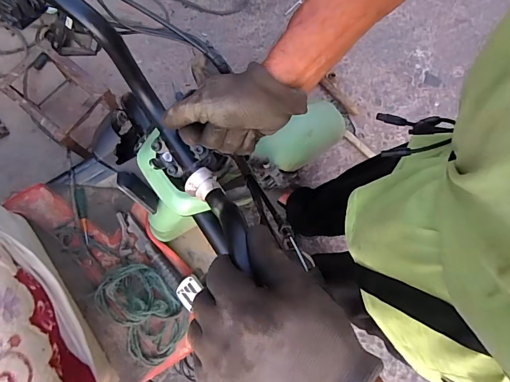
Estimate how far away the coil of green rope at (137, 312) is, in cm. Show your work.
Opposite edges: (115, 266), (172, 352)
True size ~ 26.2 cm
Size in the image = sqrt((172 - 115)**2 + (352 - 266)**2) = 103 px
Focal length ~ 380 px
Distance from the camera = focal length * true size / size in the image = 380 * 26.2 / 103 = 96.7 cm
